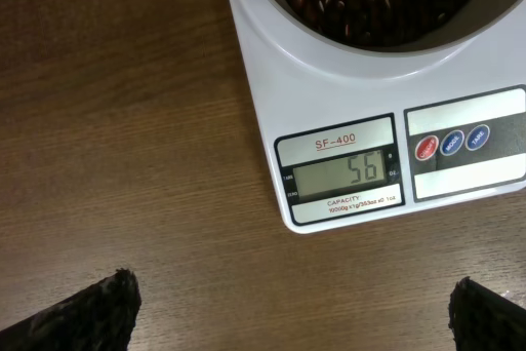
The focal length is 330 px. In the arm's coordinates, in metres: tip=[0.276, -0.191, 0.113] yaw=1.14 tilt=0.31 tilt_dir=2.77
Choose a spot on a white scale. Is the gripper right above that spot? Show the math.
White scale: pixel (399, 130)
Spot straight below the gripper: (303, 207)
Error right in the picture: about 0.053 m
Error up in the picture: about 0.046 m
Picture right, in the arm's axes = (cos(yaw), sin(yaw)) = (cos(1.14), sin(1.14)) = (0.418, 0.909)
Picture up, in the arm's axes = (-sin(yaw), cos(yaw)) = (-0.909, 0.418)
Move = error right * picture right + error up * picture up = 0.053 * (0.418, 0.909) + 0.046 * (-0.909, 0.418) = (-0.020, 0.067) m
Target = tip + move = (0.276, -0.191) + (-0.020, 0.067) = (0.256, -0.124) m
Length of the move = sqrt((-0.020)^2 + 0.067^2) = 0.070 m
Lined up (within 0.02 m)? 0.070 >= 0.02, so no
